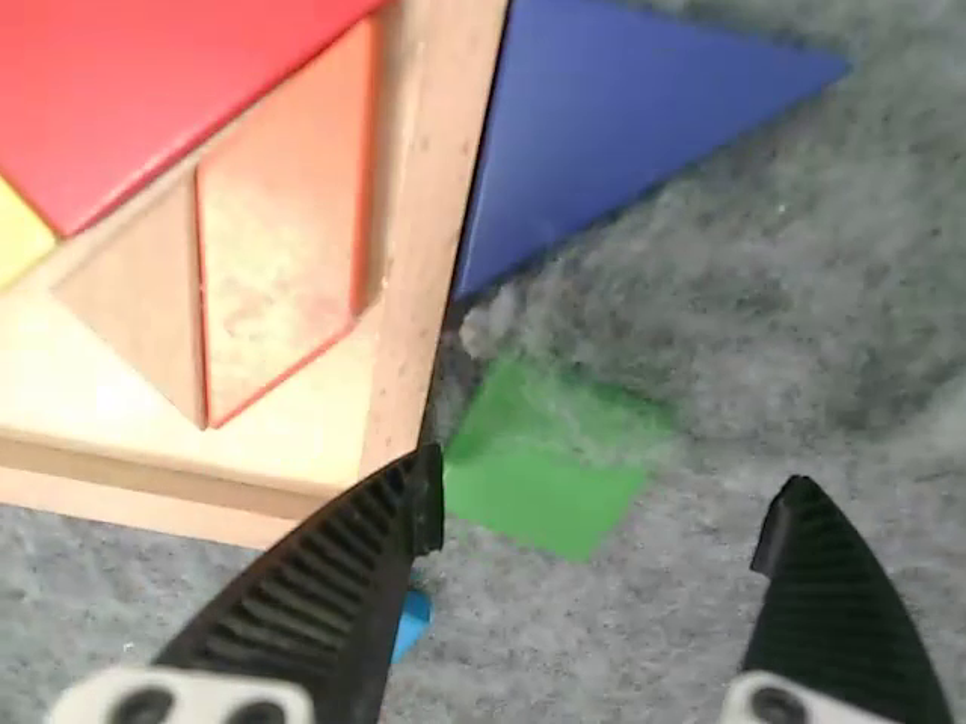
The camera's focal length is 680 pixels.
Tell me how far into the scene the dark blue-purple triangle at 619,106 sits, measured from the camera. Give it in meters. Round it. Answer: 0.10 m
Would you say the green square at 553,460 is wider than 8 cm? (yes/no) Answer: no
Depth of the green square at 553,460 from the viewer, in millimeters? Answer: 130 mm
